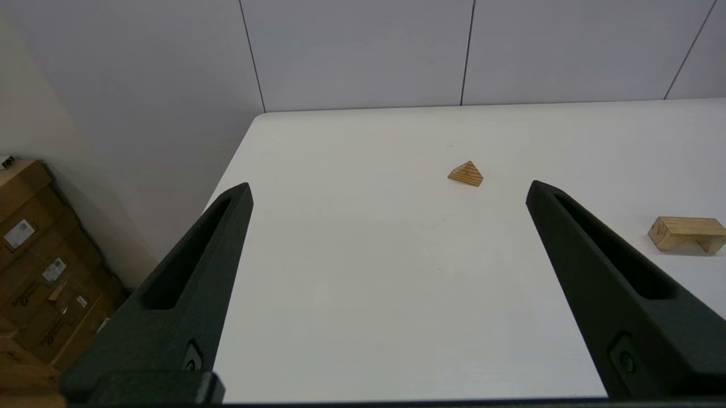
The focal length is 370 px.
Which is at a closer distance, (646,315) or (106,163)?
(646,315)

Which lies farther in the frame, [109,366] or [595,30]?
[595,30]

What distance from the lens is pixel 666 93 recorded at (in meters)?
0.714

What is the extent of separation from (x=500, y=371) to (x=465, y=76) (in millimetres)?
541

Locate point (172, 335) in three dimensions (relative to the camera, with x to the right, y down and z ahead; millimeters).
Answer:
(-37, 24, 68)

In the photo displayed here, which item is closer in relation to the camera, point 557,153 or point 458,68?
point 557,153

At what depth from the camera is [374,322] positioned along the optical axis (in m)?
0.365

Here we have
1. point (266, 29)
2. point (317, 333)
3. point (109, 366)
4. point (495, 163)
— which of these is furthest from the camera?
point (266, 29)

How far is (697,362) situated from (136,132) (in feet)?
2.946

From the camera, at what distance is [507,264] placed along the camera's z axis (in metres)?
0.416

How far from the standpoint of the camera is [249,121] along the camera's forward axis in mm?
743

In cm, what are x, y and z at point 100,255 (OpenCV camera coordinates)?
(-74.8, 13.0, 101.2)

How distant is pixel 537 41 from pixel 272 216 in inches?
21.77

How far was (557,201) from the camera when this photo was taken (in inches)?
4.24

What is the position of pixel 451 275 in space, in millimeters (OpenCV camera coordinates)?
(92, 74, 406)

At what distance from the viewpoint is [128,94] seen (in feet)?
2.303

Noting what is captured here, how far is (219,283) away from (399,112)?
2.165ft

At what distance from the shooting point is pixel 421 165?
1.874 ft

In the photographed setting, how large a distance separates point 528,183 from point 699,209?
0.700 ft

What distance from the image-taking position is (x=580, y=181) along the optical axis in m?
0.531

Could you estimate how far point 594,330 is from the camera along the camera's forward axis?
0.087 metres

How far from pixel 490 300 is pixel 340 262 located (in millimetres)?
169

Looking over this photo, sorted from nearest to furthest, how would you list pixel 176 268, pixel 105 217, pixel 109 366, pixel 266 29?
pixel 109 366
pixel 176 268
pixel 266 29
pixel 105 217
